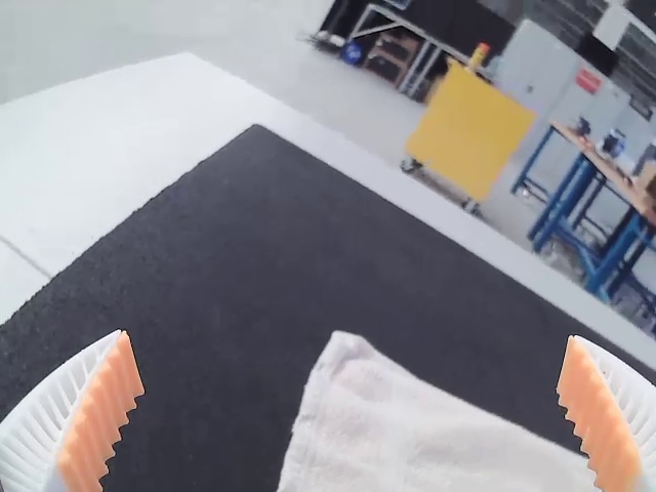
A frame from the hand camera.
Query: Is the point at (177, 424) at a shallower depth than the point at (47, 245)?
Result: Yes.
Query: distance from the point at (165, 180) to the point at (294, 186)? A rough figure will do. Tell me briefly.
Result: My estimate is 21cm.
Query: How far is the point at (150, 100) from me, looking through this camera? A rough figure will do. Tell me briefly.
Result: It's roughly 77cm from the lens.
